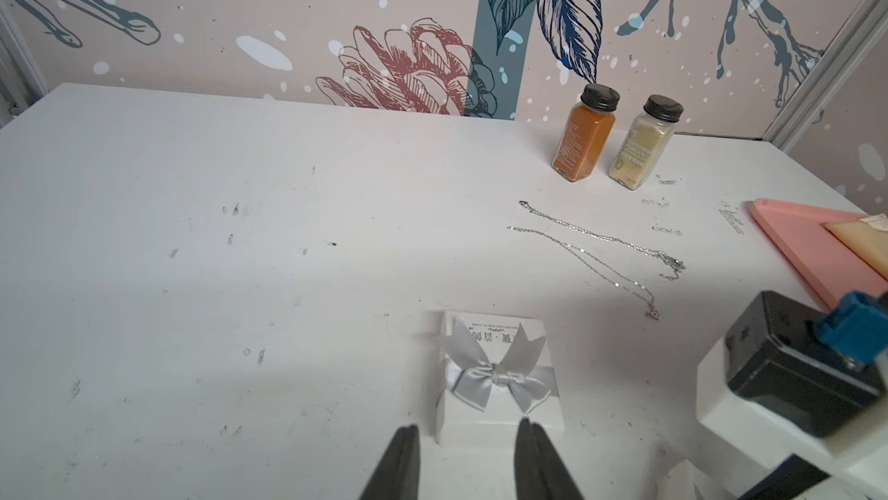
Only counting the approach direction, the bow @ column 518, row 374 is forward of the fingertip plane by 102 mm.
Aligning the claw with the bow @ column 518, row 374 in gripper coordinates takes 32 mm to the right and 86 mm down.
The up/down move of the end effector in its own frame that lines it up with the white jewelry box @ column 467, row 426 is 100 mm down.
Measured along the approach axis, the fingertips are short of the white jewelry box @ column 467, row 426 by 79 mm.
